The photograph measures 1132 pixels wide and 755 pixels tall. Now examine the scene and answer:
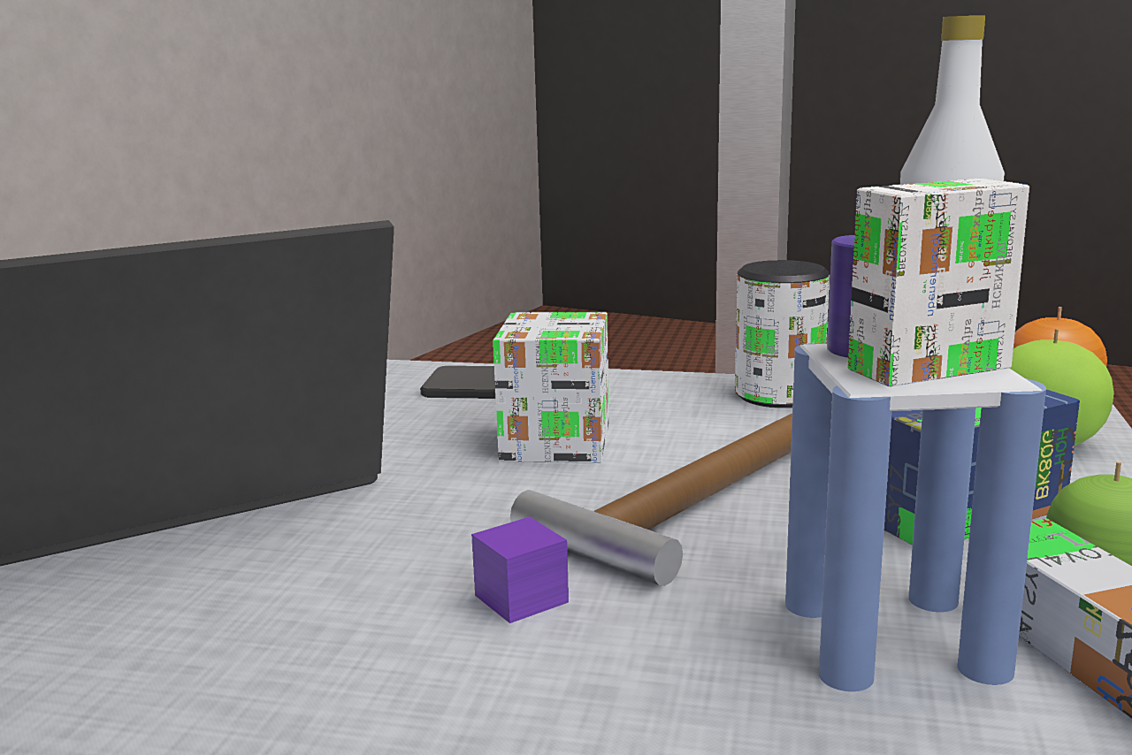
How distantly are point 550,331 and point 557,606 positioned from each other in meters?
0.247

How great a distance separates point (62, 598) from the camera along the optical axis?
59.4 centimetres

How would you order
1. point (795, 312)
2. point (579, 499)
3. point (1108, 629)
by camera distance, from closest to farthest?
point (1108, 629), point (579, 499), point (795, 312)

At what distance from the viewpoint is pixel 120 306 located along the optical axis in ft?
1.900

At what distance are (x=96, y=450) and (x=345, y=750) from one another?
27.0 centimetres

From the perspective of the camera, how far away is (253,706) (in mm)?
489

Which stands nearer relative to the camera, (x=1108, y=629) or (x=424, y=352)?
(x=1108, y=629)

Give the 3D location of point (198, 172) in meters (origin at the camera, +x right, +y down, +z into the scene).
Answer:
(-1.057, -0.589, 3.068)

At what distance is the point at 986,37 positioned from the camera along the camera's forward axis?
3.660 m

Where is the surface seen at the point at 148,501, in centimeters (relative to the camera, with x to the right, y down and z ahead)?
(-25.8, 7.7, 65.9)

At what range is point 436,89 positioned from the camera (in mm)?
3982

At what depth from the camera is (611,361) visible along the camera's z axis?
3.954 meters

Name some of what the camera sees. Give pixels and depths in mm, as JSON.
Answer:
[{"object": "can", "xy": [776, 325], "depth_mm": 849}]

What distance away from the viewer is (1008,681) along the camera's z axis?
0.492 metres

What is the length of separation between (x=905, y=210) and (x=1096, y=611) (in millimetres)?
202

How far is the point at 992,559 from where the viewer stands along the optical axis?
0.474m

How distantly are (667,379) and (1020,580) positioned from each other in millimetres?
500

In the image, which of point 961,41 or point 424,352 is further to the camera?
point 424,352
